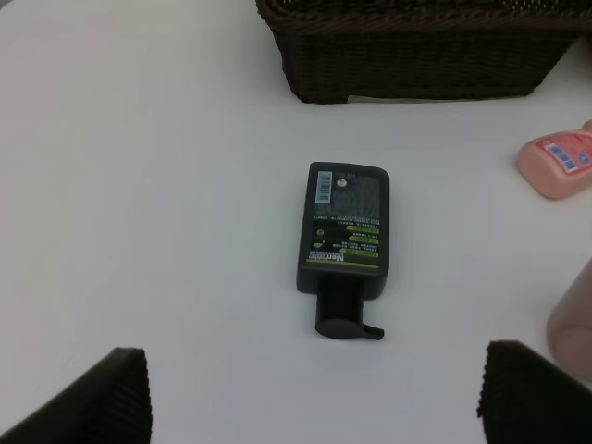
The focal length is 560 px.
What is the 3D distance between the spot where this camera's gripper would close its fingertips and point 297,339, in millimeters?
272

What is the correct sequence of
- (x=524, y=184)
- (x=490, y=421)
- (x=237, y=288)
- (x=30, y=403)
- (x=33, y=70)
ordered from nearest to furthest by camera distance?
(x=490, y=421) → (x=30, y=403) → (x=237, y=288) → (x=524, y=184) → (x=33, y=70)

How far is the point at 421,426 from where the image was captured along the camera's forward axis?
14.14 inches

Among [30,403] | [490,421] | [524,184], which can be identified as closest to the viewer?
[490,421]

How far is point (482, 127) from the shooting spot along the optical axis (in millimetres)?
516

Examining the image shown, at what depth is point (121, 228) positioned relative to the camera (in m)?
0.439

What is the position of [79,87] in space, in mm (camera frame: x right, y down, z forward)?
(-206, -129, 527)

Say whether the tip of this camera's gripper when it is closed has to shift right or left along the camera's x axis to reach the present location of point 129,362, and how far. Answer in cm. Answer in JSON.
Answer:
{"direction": "left", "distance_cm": 3.6}

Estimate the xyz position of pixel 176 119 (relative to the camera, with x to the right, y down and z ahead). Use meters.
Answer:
(-0.112, -0.096, 0.508)

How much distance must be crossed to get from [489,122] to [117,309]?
361mm

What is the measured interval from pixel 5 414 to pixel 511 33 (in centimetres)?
46.1

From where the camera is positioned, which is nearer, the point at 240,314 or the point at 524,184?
the point at 240,314

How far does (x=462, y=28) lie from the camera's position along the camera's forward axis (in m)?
0.441

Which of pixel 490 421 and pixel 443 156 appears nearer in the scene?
pixel 490 421

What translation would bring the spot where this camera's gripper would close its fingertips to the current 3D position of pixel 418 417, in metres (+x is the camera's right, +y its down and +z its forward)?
(0.072, 0.093, 0.239)

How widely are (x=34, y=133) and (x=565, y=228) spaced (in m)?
0.452

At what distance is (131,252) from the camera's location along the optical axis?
1.399ft

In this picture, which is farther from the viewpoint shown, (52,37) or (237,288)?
(52,37)

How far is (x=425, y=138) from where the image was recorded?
50.6 centimetres

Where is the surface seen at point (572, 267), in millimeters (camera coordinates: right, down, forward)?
(207, 32, 432)

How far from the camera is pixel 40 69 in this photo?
1.766 ft

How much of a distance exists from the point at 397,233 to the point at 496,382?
33.3 centimetres

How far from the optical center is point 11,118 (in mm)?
500

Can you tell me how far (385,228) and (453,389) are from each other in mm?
118

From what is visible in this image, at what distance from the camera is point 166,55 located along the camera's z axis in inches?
21.96

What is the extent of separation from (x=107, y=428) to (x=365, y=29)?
0.391 metres

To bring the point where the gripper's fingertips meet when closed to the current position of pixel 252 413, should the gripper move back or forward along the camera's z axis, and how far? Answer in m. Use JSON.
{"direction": "forward", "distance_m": 0.237}
